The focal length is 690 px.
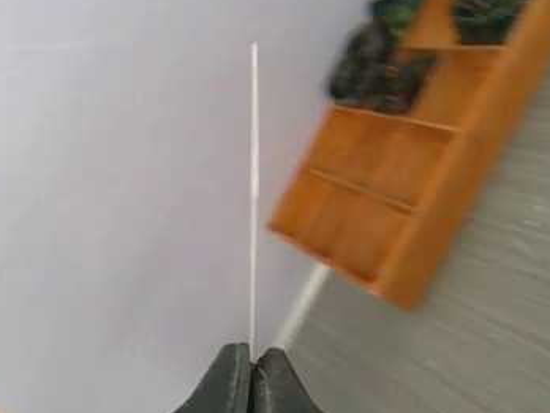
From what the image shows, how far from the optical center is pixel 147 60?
29.85 inches

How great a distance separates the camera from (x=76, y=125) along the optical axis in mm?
740

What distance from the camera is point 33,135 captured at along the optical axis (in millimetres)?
723

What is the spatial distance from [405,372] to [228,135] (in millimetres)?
351

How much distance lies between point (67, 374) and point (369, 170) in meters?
0.425

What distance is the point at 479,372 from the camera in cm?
55.7

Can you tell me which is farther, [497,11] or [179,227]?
[179,227]

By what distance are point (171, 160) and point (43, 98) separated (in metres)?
0.154

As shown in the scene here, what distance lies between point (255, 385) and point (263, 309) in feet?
2.510

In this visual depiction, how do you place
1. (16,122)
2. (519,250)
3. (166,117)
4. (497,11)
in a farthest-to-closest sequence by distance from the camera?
(166,117) > (16,122) > (497,11) > (519,250)

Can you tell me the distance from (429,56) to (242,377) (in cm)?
66.6

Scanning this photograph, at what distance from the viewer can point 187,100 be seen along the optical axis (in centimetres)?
78.5

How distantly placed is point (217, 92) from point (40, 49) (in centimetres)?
19.7

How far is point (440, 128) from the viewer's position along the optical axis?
2.245 ft

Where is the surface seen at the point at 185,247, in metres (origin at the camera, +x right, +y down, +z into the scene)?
(-0.108, 0.051, 0.823)

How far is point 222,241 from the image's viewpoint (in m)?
0.842

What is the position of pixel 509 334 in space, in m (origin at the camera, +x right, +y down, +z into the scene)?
(0.191, 0.105, 0.550)

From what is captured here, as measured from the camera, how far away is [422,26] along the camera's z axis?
0.779 m

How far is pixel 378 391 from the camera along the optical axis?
64.0cm

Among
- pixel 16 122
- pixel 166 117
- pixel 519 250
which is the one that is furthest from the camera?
pixel 166 117

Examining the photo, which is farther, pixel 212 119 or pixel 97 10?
pixel 212 119

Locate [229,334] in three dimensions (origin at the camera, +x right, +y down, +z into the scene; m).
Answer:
(-0.058, 0.167, 0.874)

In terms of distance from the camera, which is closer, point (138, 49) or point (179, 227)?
point (138, 49)
